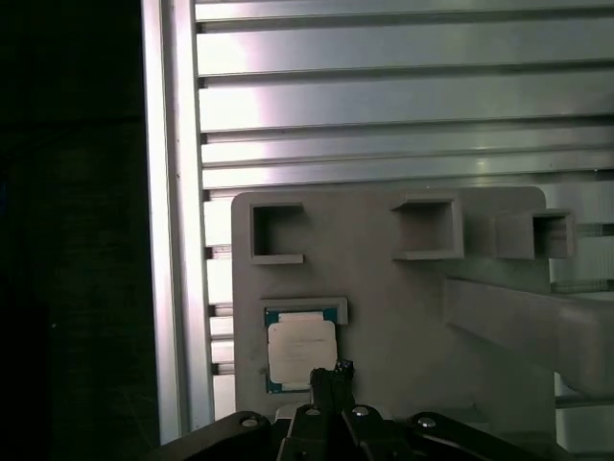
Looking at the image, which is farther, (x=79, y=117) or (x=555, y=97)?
(x=79, y=117)

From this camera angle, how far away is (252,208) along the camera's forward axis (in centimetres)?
21.9

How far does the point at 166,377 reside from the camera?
0.258 metres

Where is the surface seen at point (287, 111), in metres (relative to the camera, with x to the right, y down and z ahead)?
(-0.013, -0.087, 0.267)

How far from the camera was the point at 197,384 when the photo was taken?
260 millimetres

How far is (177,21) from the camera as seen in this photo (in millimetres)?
267

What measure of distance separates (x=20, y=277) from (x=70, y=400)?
380 millimetres

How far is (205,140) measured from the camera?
0.268 meters

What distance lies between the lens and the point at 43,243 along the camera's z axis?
3.561 ft

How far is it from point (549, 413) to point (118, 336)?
108.9 cm

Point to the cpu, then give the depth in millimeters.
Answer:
[300, 350], 240 millimeters

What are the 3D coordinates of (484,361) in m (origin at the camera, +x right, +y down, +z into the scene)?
(0.123, 0.086, 0.258)

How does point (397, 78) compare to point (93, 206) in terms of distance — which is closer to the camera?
point (397, 78)

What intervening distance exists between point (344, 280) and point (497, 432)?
147 millimetres

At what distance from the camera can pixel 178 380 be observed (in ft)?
0.850

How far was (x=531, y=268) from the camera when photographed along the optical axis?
26.1 cm

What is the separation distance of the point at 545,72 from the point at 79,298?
46.87 inches

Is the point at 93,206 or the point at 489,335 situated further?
the point at 93,206
